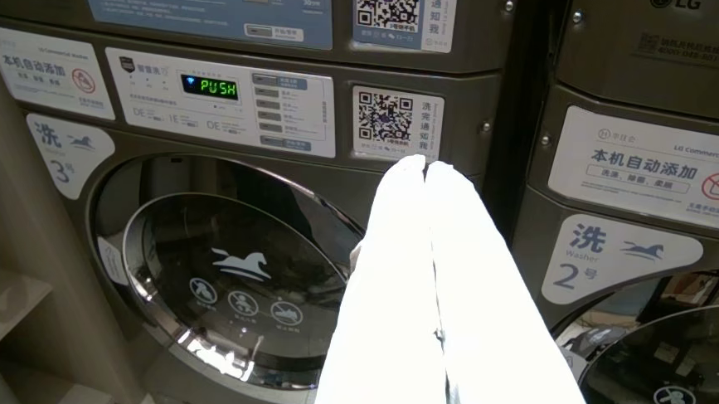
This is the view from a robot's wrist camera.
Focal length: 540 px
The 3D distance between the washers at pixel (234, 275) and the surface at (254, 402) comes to 36.9 centimeters.
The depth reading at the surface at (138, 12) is 59.5 centimeters.
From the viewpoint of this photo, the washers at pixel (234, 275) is 86.7 centimeters away.
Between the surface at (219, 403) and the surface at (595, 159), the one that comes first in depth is the surface at (595, 159).
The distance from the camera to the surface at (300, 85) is 60.7 centimeters.
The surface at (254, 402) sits 109.3 centimeters from the camera.
